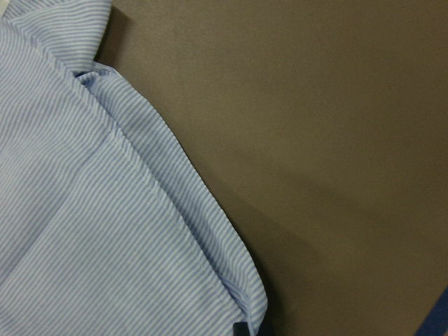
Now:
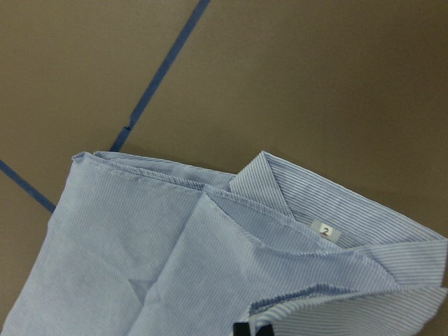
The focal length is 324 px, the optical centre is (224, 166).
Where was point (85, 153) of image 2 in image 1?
out of view
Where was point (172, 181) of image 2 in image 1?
out of view
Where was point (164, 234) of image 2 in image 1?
out of view
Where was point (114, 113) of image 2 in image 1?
out of view
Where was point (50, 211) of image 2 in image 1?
out of view
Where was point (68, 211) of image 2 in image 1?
out of view
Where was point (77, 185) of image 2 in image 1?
out of view
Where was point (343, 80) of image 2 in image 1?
out of view
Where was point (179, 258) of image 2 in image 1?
out of view
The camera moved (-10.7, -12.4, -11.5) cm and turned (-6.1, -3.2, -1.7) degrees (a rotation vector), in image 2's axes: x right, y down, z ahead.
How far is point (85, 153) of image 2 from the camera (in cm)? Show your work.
Same point in image 1: out of view, so can't triangulate
Estimated depth ~ 34.5 cm
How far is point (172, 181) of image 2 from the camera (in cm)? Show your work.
Same point in image 1: out of view, so can't triangulate
Estimated depth ~ 31.9 cm
